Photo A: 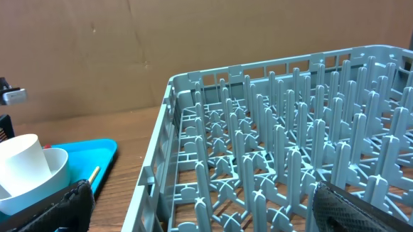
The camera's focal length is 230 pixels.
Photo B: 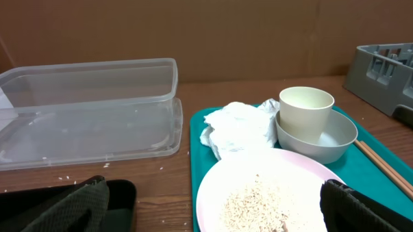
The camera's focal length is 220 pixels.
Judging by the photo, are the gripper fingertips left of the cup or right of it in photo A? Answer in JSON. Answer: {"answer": "right"}
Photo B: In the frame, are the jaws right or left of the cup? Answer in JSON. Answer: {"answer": "left"}
